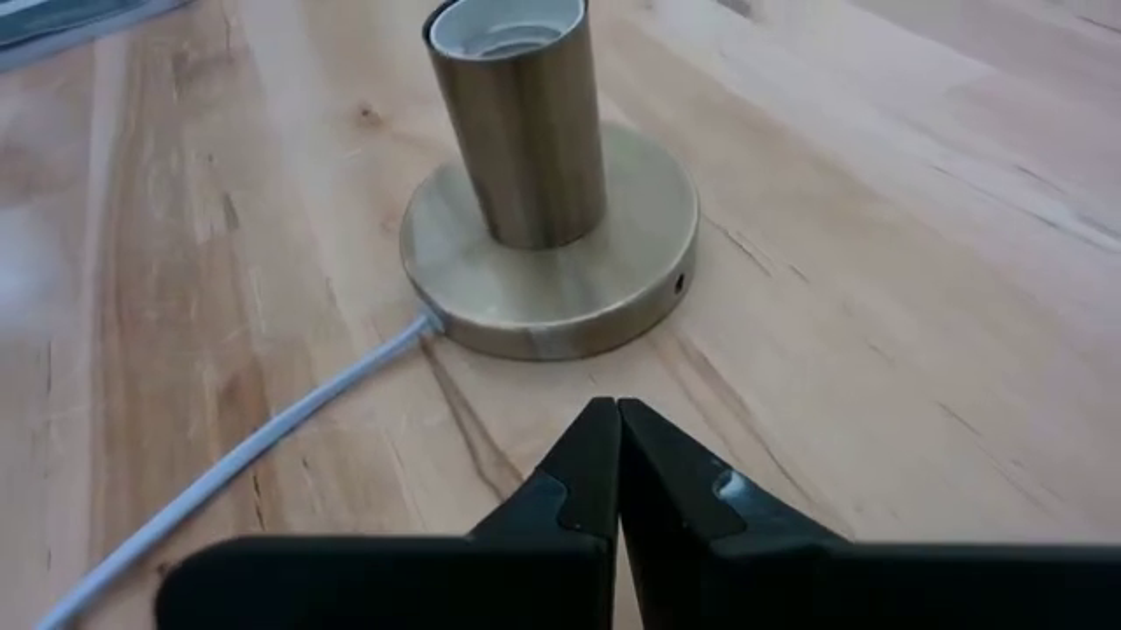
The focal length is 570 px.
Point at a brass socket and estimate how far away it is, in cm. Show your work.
Location: (522, 121)
Edges: (455, 128), (597, 114)
Span in pixels = √((597 − 455)² + (128 − 114)²) = 143 px
Actual span ≈ 3.7 cm
Distance from the camera = focal length × actual span ÷ span in pixels = 570 × 3.7 ÷ 143 = 14.7 cm
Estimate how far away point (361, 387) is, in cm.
16.8
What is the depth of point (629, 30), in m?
0.274
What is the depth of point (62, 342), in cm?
19.5
